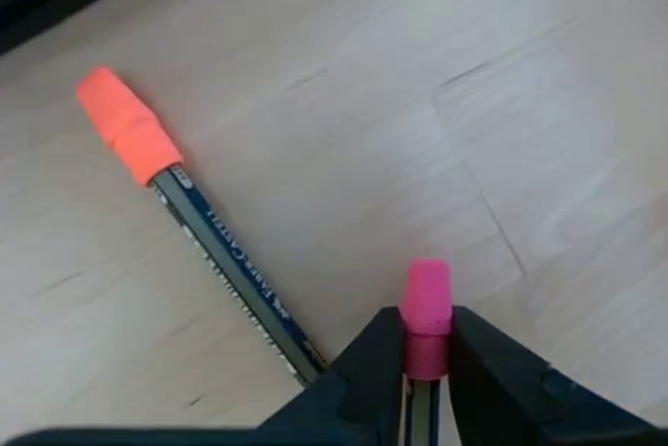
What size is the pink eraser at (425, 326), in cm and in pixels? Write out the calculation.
Actual span ~ 2.6 cm
Edges: (425, 258), (425, 379)
Apparent span = 379 - 258 = 121 px
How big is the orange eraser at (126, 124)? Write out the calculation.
Actual span ~ 2.5 cm
Edges: (87, 75), (162, 169)
Apparent span = sqrt((162 - 87)**2 + (169 - 75)**2) = 120 px
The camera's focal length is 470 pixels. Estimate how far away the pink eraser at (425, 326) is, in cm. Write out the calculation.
Depth = focal length * actual span / apparent span = 470 * 2.6 / 121 = 10.1 cm
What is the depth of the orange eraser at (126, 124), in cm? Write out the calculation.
Depth = focal length * actual span / apparent span = 470 * 2.5 / 120 = 9.8 cm
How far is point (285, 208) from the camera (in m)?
0.106
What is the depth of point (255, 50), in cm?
10.2
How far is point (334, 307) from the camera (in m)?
0.109
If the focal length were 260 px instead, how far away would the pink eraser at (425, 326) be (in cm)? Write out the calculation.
Depth = focal length * actual span / apparent span = 260 * 2.6 / 121 = 5.6 cm
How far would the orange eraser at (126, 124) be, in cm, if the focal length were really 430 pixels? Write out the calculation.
Depth = focal length * actual span / apparent span = 430 * 2.5 / 120 = 9.0 cm
